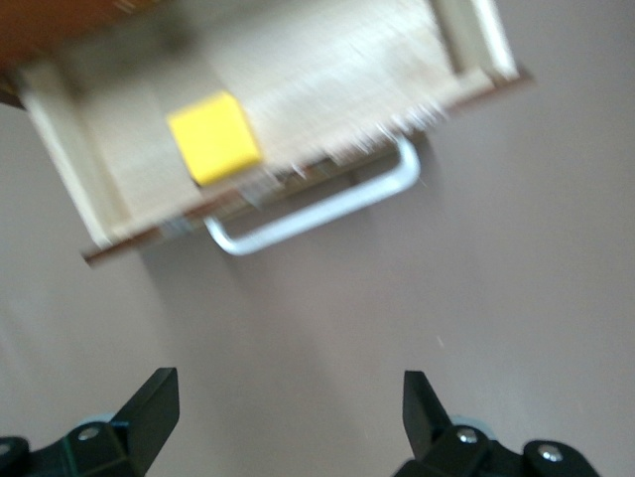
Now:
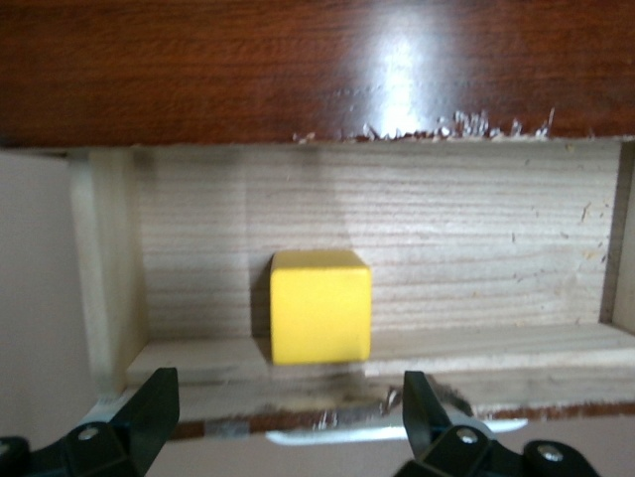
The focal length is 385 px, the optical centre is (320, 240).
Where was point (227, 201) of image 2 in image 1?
[145, 107]
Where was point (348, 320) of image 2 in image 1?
[231, 134]
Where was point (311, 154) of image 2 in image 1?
[185, 51]
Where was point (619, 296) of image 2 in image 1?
[461, 60]
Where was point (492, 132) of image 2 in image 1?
out of view
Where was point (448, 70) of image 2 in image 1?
out of view
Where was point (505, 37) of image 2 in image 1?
out of view
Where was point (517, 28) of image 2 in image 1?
out of view
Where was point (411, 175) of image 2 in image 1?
[260, 36]
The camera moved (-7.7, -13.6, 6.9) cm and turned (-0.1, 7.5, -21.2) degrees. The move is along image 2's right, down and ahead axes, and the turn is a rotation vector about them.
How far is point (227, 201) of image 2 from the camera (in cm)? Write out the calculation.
In image 1: (145, 107)
Lens distortion: small
Without the rotation = (145, 107) rotated by (0.1, -7.5, 21.2) degrees = (147, 31)
Shift in y = 31 - 201 = -170 px
Pixels from centre = 31 - 240 = -209 px
Depth = (focal length * move down - pixels from centre * move ahead) / shift = (385 * (-13.6) - (-209) * 6.9) / (-170) = (-5236 - (-1442.1)) / (-170) = -3793.9 / (-170) = 22.3 cm
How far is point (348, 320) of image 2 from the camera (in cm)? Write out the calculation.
In image 1: (231, 134)
Lens distortion: small
Without the rotation = (231, 134) rotated by (0.1, -7.5, 21.2) degrees = (224, 95)
Shift in y = 95 - 320 = -225 px
Pixels from centre = 95 - 240 = -145 px
Depth = (focal length * move down - pixels from centre * move ahead) / shift = (385 * (-13.6) - (-145) * 6.9) / (-225) = (-5236 - (-1000.5)) / (-225) = -4235.5 / (-225) = 18.8 cm
